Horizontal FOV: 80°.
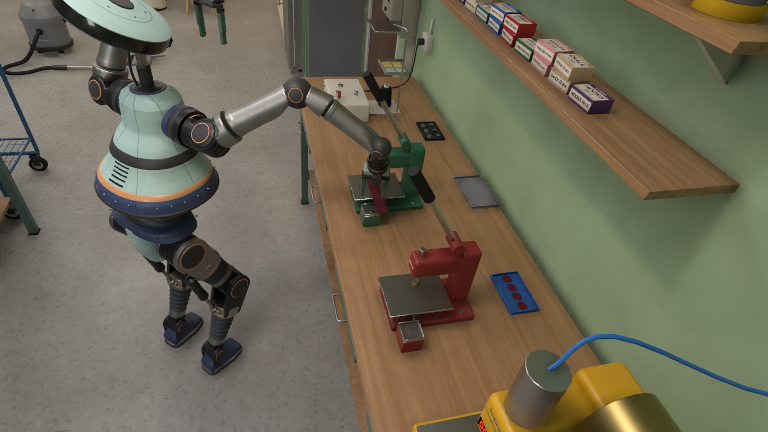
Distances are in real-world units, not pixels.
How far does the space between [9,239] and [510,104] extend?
2737 mm

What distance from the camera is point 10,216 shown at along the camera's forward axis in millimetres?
2653

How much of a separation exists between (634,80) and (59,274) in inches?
107.10

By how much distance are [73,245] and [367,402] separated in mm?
2221

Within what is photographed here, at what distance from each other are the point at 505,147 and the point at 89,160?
9.345ft

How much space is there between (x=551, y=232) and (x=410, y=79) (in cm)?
145.7

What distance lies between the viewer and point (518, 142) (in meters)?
1.685

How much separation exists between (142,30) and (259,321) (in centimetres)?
151.4

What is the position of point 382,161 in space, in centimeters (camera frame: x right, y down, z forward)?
(-0.5, -16.4, 139.1)

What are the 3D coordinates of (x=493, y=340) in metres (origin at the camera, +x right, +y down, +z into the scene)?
(0.319, 0.362, 1.341)

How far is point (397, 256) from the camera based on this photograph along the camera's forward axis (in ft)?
5.118

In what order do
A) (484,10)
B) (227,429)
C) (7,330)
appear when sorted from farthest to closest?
(7,330) > (227,429) > (484,10)

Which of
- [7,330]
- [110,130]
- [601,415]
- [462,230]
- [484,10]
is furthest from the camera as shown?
[110,130]

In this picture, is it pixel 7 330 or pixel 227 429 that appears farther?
pixel 7 330

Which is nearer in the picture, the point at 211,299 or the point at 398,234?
the point at 398,234

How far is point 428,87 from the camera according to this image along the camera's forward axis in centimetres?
252.5

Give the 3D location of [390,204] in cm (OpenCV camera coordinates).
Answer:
(2.4, -4.3, 172.8)

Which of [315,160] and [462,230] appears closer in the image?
[462,230]

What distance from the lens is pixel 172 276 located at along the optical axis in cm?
201.4

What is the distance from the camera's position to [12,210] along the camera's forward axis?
262.4 centimetres

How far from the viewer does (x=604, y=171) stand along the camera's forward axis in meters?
1.271

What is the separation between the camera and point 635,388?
857mm

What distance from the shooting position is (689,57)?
3.267ft
